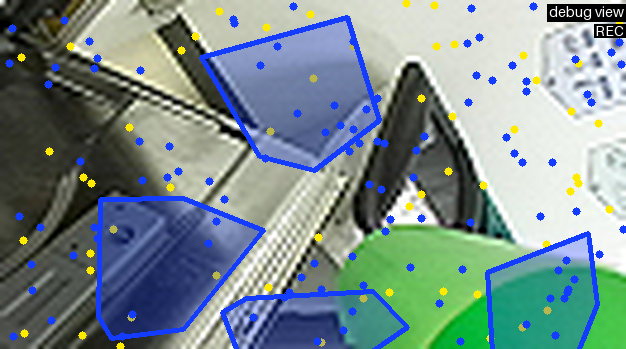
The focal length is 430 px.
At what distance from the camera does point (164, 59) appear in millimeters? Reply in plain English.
Looks like 1353 millimeters.
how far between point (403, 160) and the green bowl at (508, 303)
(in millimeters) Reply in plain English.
564 millimeters or so.
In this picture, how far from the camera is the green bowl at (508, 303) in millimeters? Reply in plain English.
Around 182 millimeters.
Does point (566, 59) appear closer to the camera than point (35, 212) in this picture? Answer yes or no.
no
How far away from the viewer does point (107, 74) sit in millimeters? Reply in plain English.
Somewhere near 701 millimeters.
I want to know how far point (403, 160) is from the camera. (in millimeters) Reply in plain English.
Close to 736 millimeters.
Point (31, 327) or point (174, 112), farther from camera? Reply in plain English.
Point (174, 112) is the more distant one.
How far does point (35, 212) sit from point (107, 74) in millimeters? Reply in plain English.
It comes to 285 millimeters.
